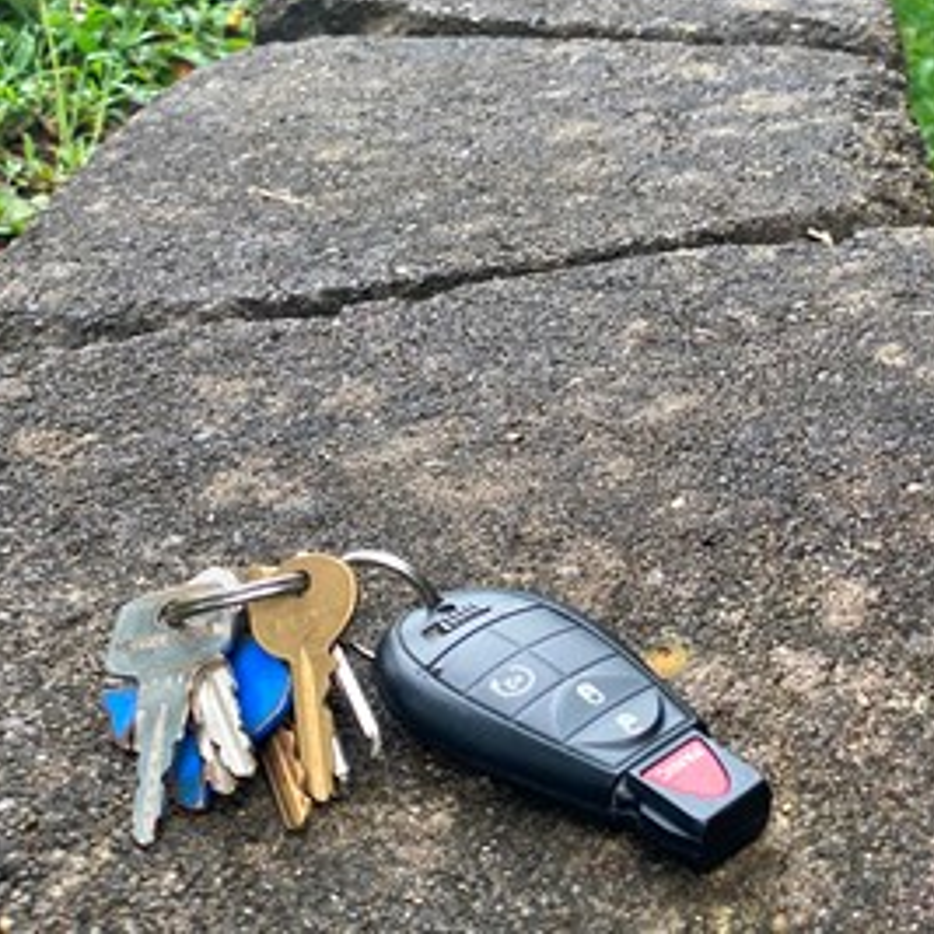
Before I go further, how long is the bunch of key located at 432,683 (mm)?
About 118 mm
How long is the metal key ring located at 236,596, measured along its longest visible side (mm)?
About 27 mm
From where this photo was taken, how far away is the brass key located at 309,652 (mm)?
About 439 mm
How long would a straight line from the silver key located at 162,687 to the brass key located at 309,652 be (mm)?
About 27 mm
